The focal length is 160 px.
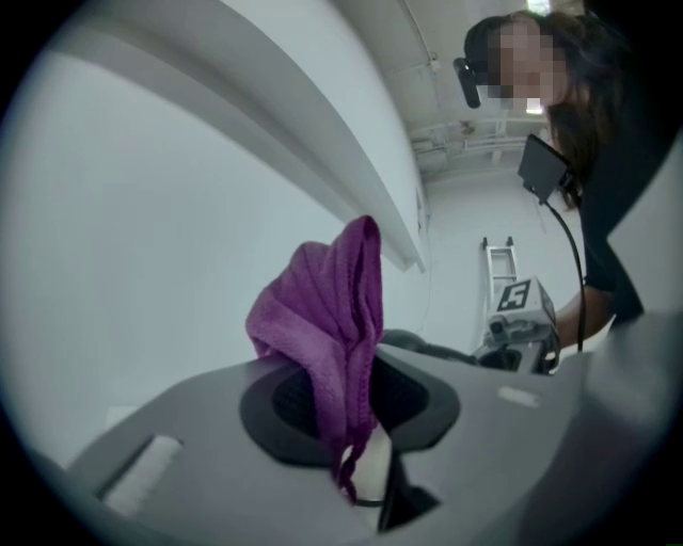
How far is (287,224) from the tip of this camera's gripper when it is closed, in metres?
0.388

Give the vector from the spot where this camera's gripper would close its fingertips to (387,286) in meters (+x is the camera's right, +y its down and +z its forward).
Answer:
(0.307, 0.063, 1.000)

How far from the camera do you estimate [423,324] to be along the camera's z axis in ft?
5.914

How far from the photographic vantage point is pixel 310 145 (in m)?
0.425

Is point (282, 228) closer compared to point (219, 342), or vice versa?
point (219, 342)

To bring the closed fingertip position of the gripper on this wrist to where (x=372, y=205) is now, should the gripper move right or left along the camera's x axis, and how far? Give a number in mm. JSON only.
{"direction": "right", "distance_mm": 134}

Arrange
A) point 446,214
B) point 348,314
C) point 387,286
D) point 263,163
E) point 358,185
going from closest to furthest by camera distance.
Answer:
1. point 348,314
2. point 263,163
3. point 358,185
4. point 387,286
5. point 446,214

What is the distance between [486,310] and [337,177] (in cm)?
211.4

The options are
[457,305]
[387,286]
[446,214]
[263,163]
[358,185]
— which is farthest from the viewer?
[446,214]

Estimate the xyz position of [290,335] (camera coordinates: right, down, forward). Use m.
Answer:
(-0.027, 0.034, 0.078)

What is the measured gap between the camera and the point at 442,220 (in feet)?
6.661

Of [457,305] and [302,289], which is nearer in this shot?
[302,289]

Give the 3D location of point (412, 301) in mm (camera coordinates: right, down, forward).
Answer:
(740, 336, 1626)

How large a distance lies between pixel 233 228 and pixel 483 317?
7.692 feet

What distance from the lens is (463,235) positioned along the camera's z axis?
1.835 meters

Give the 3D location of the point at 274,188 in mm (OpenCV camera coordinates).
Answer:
(-178, -213, 373)

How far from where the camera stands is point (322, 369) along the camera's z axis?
0.242 feet

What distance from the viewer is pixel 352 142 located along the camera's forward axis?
39.8cm

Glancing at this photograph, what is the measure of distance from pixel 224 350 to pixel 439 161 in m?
2.865

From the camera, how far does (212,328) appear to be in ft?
0.839

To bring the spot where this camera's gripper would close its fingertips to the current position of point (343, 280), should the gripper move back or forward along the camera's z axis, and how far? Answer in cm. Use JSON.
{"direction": "back", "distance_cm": 2.7}

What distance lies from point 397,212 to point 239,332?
0.792 metres

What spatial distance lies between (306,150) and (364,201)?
346 millimetres

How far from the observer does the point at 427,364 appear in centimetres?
6.6

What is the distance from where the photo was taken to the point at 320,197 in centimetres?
52.3

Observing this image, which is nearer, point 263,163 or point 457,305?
point 263,163

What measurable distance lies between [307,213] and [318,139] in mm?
233
